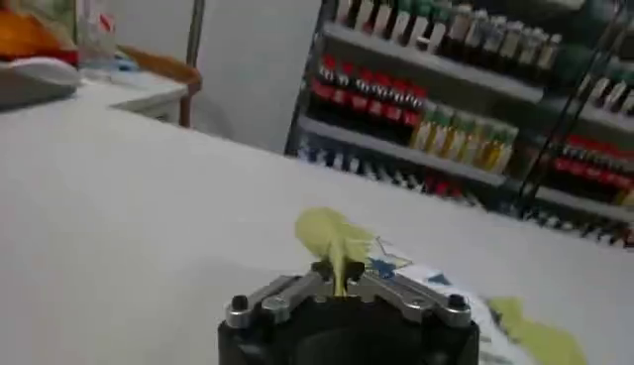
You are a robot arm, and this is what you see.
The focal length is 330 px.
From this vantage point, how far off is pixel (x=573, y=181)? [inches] 56.1 inches
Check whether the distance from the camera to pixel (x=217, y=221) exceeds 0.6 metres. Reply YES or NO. NO
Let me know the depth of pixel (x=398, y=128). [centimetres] 134.1 centimetres
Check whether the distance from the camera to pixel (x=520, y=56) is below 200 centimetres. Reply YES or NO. YES
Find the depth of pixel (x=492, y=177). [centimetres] 136.2 centimetres
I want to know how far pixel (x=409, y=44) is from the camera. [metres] 1.228 metres
